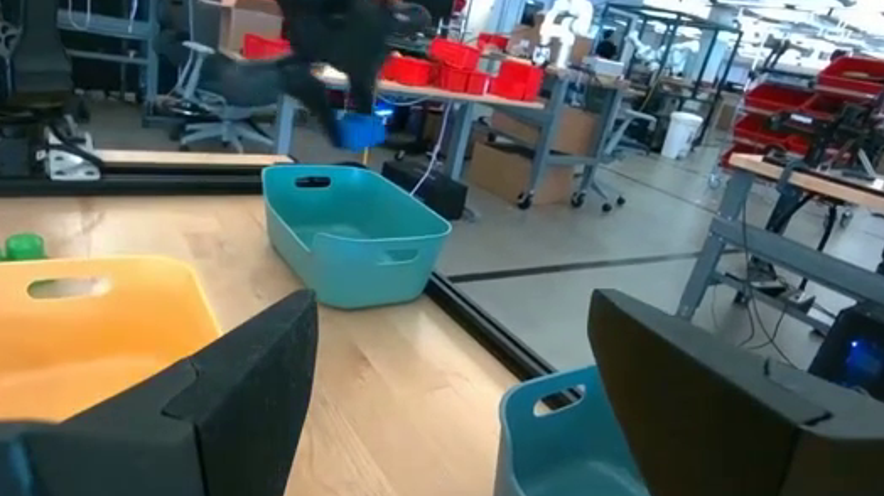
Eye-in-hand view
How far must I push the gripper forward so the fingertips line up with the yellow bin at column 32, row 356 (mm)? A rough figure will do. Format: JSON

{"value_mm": 184}

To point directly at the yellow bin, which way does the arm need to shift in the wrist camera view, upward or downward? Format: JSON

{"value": "down"}

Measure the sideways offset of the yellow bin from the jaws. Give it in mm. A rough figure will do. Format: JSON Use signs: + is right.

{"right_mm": -237}

